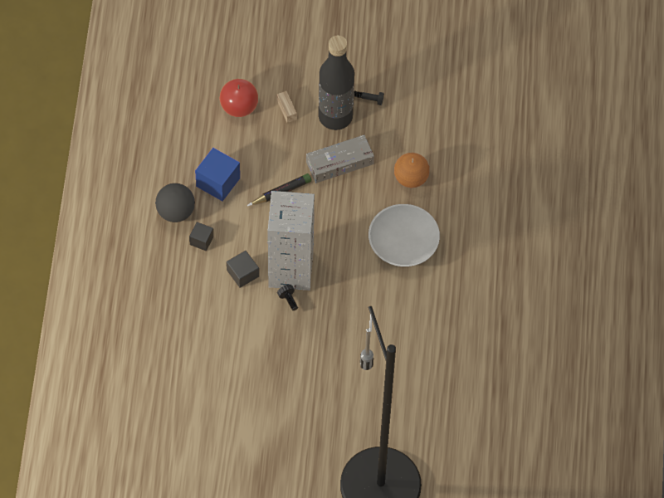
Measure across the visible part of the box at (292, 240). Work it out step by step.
Real size ~ 7.3 cm
Edge pixels: (268, 240), (312, 241)
Apparent size = sqrt((312 - 268)**2 + (241 - 240)**2) = 44 px
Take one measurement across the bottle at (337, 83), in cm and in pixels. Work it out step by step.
Real size ~ 5.9 cm
Edge pixels: (319, 83), (353, 83)
Apparent size = 353 - 319 = 34 px
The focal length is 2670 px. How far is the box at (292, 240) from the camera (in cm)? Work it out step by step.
Distance from the camera = focal length * real size / apparent size = 2670 * 7.3 / 44 = 443.0 cm
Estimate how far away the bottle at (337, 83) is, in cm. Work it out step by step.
Distance from the camera = focal length * real size / apparent size = 2670 * 5.9 / 34 = 463.3 cm
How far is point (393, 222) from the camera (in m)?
4.515
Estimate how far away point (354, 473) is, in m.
4.287
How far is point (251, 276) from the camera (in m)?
4.451
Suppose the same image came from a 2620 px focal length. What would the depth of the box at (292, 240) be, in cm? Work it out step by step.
Distance from the camera = focal length * real size / apparent size = 2620 * 7.3 / 44 = 434.7 cm
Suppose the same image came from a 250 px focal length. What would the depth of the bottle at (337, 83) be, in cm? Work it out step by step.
Distance from the camera = focal length * real size / apparent size = 250 * 5.9 / 34 = 43.4 cm
